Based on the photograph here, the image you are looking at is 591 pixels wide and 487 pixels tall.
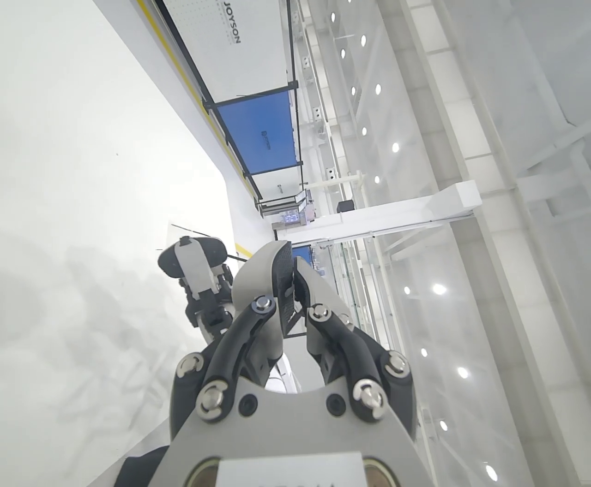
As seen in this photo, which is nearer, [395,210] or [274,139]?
[274,139]

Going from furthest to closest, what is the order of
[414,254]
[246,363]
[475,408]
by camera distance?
[414,254] > [475,408] > [246,363]

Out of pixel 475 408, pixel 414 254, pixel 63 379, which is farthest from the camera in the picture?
pixel 414 254

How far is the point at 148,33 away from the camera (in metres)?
1.422

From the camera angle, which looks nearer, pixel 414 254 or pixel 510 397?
pixel 510 397

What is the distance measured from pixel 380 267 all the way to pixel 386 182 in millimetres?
1791

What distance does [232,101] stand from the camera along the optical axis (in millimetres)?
2117

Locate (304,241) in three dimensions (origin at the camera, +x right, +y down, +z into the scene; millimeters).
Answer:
(225, -276, 3516)

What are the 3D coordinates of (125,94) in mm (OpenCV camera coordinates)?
(-257, -253, 314)

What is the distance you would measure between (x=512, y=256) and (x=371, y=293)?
2.787 meters

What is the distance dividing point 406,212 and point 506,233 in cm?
113.0

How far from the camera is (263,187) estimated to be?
127.36 inches

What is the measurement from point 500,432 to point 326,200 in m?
4.483

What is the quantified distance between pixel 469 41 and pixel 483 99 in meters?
0.783

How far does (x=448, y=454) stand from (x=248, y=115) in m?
6.015

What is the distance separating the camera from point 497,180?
8.072 feet

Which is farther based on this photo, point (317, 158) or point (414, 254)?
point (317, 158)

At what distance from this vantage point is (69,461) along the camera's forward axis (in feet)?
0.519

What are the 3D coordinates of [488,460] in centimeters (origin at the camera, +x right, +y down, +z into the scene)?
(276.2, 285.6, 269.3)

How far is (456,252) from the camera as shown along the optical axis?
3058mm

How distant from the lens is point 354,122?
4.601 metres

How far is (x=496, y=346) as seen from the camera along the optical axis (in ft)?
8.555

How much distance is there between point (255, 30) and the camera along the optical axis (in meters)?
1.646
